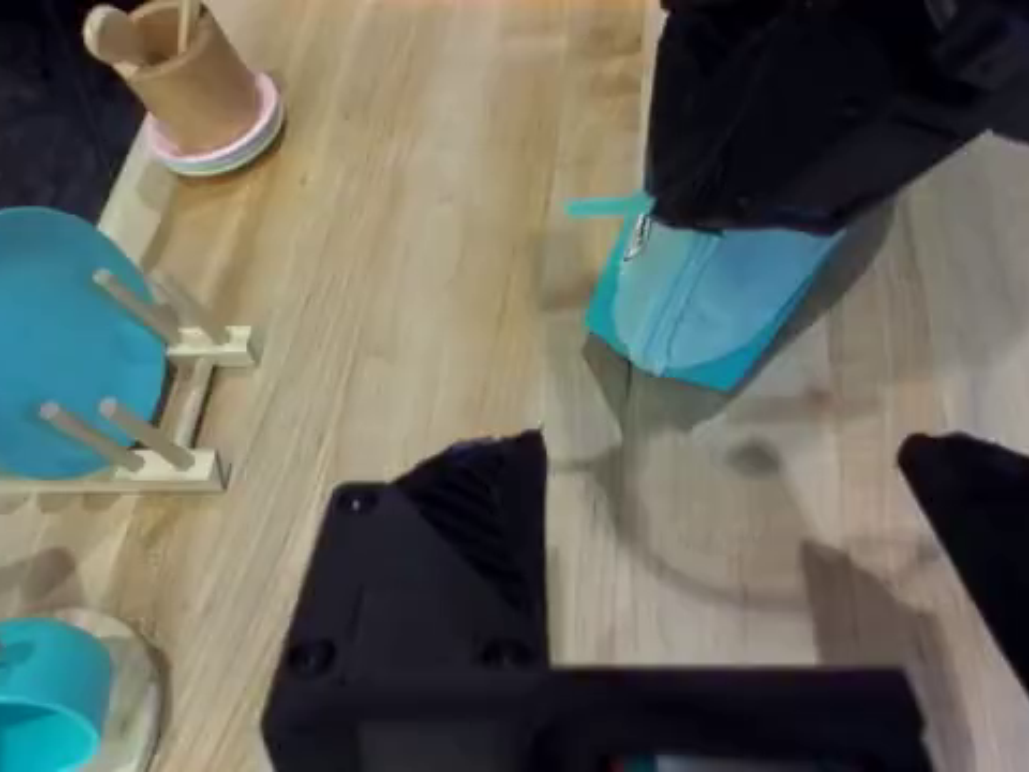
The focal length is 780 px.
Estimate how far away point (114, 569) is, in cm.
35.3
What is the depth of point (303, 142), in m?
0.467
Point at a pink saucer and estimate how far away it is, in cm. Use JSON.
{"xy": [181, 161], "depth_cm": 44.4}
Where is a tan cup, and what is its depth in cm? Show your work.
Location: (196, 88)
Edge pixels: (144, 103), (231, 44)
Span in the image = sqrt((231 - 144)**2 + (103 - 44)**2) = 105 px
Physical span ~ 5.6 cm
Distance from the camera = focal length * physical span / span in the image = 780 * 5.6 / 105 = 41.6 cm
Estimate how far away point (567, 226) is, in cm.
41.0
